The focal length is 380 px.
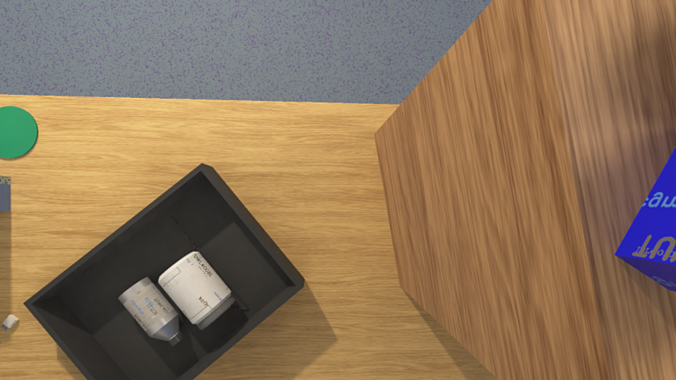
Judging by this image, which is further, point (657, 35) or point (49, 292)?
point (49, 292)

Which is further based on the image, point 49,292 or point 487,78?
point 49,292

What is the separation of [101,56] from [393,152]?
55.47 inches

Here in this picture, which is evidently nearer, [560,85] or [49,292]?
[560,85]

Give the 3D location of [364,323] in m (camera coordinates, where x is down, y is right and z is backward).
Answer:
(0.279, 0.054, -0.786)

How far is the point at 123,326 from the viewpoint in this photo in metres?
0.751

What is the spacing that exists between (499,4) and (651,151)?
136 mm

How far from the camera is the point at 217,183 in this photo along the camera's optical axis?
70.2 centimetres

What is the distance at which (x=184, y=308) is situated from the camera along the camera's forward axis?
0.684 metres

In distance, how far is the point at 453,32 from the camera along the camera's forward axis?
5.218 feet

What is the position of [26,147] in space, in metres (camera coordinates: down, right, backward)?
(-0.085, -0.621, -0.750)

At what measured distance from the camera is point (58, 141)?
75.8cm

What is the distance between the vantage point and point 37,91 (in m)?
1.470

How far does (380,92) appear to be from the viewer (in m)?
1.561

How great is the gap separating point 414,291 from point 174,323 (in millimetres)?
456

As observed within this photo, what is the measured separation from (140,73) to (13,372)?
1129 mm

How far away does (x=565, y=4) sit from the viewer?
8.76 inches
